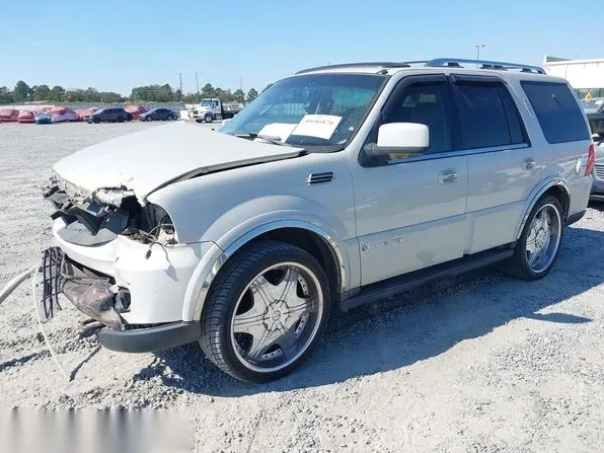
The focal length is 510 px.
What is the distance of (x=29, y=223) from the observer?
7.01 m

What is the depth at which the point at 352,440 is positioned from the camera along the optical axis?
2.75m

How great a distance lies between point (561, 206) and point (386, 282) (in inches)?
99.8

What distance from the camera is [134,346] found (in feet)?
9.19

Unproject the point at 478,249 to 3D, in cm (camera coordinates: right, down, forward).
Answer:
(153, 20, 441)

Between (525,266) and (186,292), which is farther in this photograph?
(525,266)

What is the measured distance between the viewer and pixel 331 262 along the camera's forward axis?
11.3 ft

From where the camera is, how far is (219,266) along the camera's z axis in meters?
2.86

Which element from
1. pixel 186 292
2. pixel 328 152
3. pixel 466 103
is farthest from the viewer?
pixel 466 103

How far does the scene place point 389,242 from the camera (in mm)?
3648

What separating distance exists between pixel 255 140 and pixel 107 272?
1.39 meters

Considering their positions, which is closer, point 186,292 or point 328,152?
point 186,292

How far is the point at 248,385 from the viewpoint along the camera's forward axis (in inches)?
128

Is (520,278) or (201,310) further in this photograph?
(520,278)

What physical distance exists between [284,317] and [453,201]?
5.51 feet

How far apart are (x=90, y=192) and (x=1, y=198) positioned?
701 cm

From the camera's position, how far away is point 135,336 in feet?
9.16

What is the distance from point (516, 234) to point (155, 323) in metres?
3.40

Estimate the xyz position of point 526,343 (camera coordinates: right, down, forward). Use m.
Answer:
(1.68, 0.87, 3.81)

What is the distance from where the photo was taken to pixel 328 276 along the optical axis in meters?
3.50

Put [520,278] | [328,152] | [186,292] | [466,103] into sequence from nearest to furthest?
[186,292] → [328,152] → [466,103] → [520,278]

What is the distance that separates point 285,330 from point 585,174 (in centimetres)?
389

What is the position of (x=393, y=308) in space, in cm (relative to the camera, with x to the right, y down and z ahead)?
(79, 70, 438)
